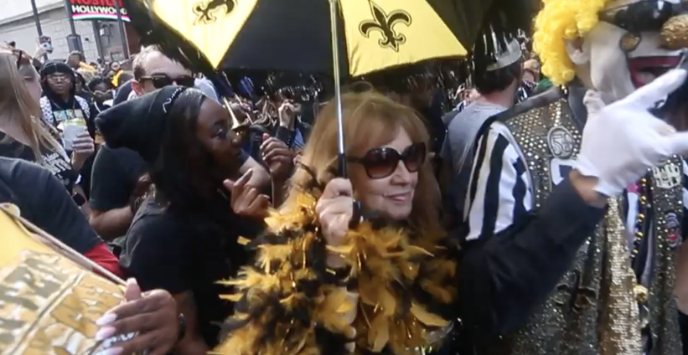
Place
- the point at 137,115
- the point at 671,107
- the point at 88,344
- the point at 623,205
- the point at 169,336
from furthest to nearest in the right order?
1. the point at 137,115
2. the point at 671,107
3. the point at 623,205
4. the point at 169,336
5. the point at 88,344

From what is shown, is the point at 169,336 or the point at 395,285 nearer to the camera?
the point at 169,336

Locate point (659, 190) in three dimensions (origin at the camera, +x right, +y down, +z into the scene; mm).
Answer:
(952, 40, 1426)

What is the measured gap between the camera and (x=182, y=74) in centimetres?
375

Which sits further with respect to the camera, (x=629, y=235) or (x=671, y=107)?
(x=671, y=107)

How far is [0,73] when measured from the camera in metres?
2.68

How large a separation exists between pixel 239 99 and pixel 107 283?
1854mm

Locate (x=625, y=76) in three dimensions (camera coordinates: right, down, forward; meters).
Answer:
(0.76, -0.27, 1.26)

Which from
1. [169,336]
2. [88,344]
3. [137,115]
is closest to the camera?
[88,344]

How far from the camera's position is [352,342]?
146cm

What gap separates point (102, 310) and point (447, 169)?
5.02 ft

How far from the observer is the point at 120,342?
102 cm

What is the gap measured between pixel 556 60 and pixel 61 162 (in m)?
2.96

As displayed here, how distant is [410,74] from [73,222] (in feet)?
4.34

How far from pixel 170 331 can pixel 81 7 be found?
15.7 metres

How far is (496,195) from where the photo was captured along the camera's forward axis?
1325mm

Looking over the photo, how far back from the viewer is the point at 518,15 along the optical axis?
1.72 meters

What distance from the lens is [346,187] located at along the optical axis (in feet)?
4.63

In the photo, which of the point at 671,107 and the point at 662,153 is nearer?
the point at 662,153

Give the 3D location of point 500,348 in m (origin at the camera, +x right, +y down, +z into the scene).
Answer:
(0.46, 0.50, 1.47)

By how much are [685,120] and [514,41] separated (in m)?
0.75

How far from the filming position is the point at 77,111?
5.18m

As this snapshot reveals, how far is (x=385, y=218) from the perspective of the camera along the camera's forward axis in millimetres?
1537
